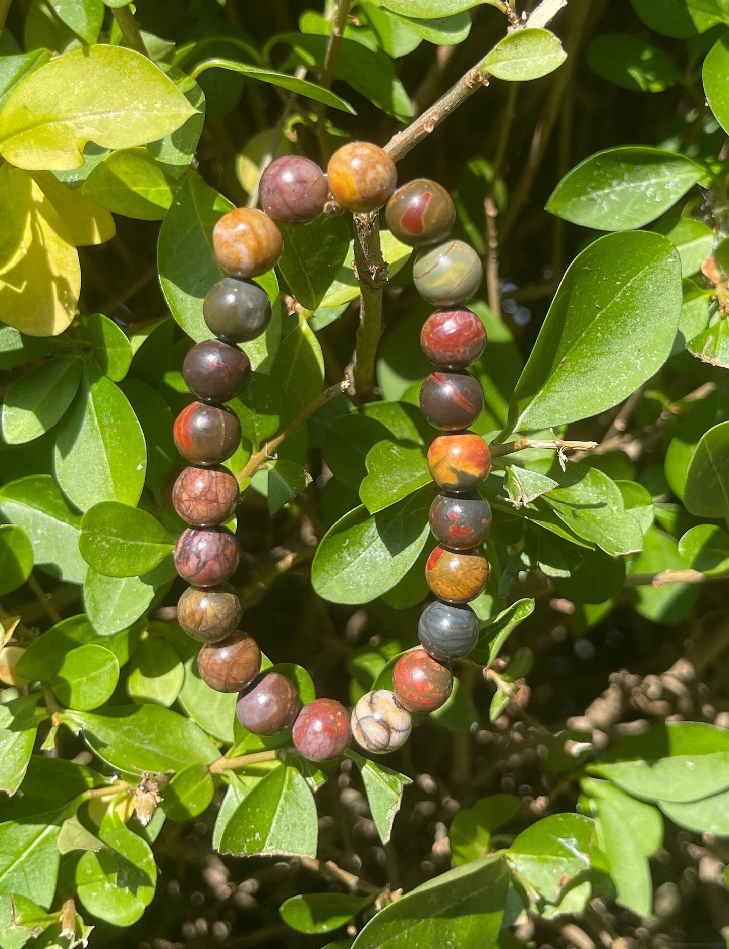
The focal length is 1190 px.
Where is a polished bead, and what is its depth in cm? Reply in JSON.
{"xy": [361, 176], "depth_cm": 15.7}
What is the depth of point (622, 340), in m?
0.181
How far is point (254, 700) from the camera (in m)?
0.185
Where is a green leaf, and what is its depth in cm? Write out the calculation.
Location: (602, 331)
Edges: (532, 430), (665, 238)
Size in pixels = sqrt((665 - 532)**2 + (430 - 238)**2) = 234 px
True size ~ 3.5 cm
Distance = focal length * true size / size in pixels = 1190 * 3.5 / 234 = 17.8 cm
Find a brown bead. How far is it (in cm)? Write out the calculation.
Location: (246, 242)
Edges: (221, 217), (273, 267)
Size in pixels = sqrt((273 - 221)**2 + (267 - 217)**2) = 72 px
True size ~ 1.0 cm
Distance = focal length * true size / size in pixels = 1190 * 1.0 / 72 = 16.5 cm
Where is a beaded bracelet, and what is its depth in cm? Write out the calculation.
Location: (438, 407)
Edges: (324, 758), (348, 146)
Size in pixels = sqrt((348 - 324)**2 + (758 - 146)**2) = 612 px
True size ~ 9.0 cm
Distance = focal length * true size / size in pixels = 1190 * 9.0 / 612 = 17.5 cm
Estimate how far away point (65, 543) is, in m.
0.201
